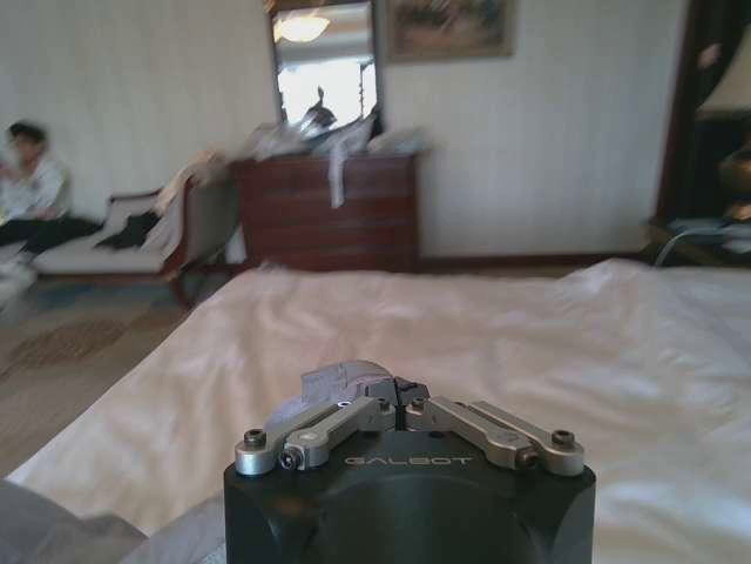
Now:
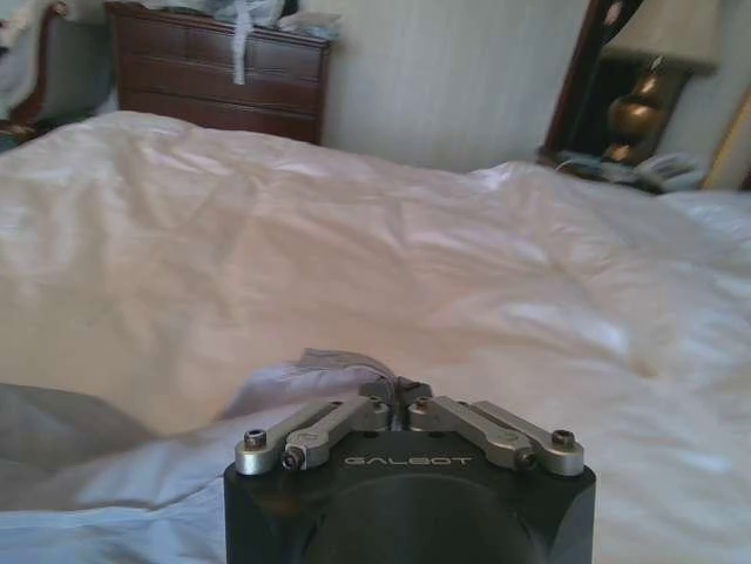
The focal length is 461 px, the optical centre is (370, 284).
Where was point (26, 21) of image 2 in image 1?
[173, 194]
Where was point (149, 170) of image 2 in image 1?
[266, 343]
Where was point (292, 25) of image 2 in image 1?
[379, 146]
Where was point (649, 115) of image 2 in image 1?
out of view
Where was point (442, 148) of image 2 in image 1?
[542, 224]
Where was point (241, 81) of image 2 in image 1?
[339, 203]
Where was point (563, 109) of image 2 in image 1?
[670, 163]
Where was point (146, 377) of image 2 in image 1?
out of view
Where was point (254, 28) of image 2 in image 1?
[346, 158]
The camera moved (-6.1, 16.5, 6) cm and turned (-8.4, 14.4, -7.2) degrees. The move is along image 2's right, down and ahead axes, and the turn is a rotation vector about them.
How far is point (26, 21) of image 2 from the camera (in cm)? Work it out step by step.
Same point in image 1: (173, 194)
Lens distortion: small
With the camera's turn undone = (173, 194) rotated by (8.4, -14.4, 7.2) degrees = (22, 62)
Shift in y = 62 - 21 = 41 px
Pixels from centre = 62 - 284 = -222 px
Depth = (focal length * move down - pixels from centre * move ahead) / shift = (461 * 16.5 - (-222) * 6) / 41 = (7606.5 - (-1332)) / 41 = 8938.5 / 41 = 218.0 cm
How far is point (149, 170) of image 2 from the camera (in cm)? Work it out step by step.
Same point in image 1: (266, 343)
Lens distortion: small
With the camera's turn undone = (266, 343) rotated by (8.4, -14.4, 7.2) degrees = (132, 255)
Shift in y = 255 - 170 = 85 px
Pixels from centre = 255 - 284 = -29 px
Depth = (focal length * move down - pixels from centre * move ahead) / shift = (461 * 16.5 - (-29) * 6) / 85 = (7606.5 - (-174)) / 85 = 7780.5 / 85 = 91.5 cm
